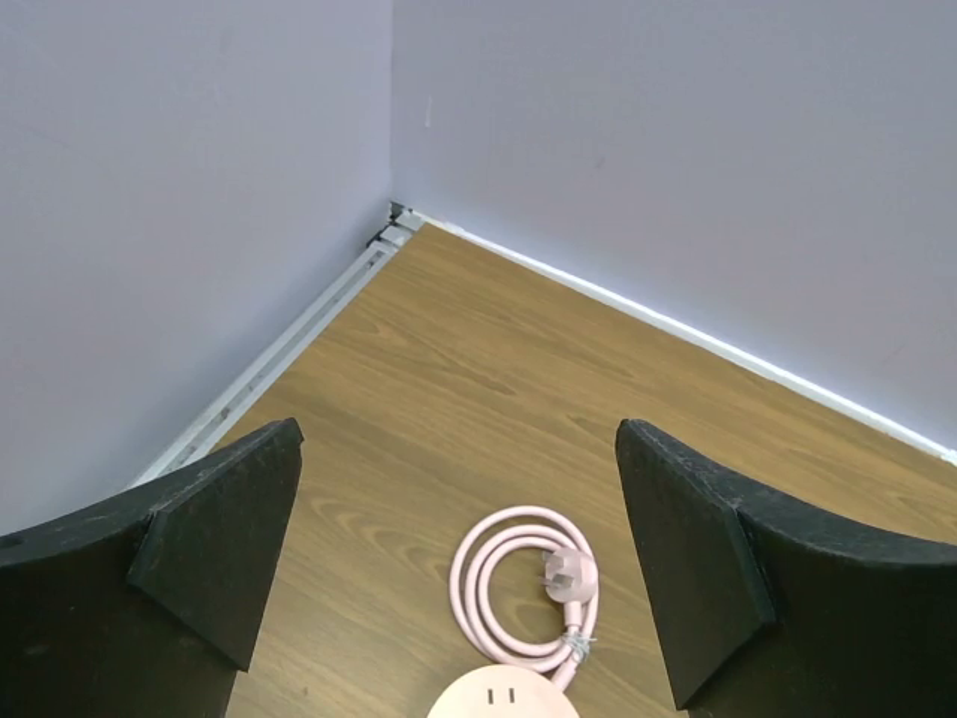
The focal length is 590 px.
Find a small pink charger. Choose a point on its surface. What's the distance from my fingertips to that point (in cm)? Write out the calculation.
Where the fingertips would meet: at (459, 431), depth ≈ 14.9 cm
Small pink charger: at (510, 688), depth ≈ 34.5 cm
Forward = object depth - fingertip depth = 34.5 - 14.9 = 19.6 cm
Right of the fingertips ≈ 2.2 cm
Down from the fingertips ≈ 17.5 cm
Distance = √(forward² + right² + down²) = √(19.6² + 2.2² + 17.5²) = 26.4 cm
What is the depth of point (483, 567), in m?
0.407
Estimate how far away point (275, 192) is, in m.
0.464
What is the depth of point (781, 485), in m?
0.491
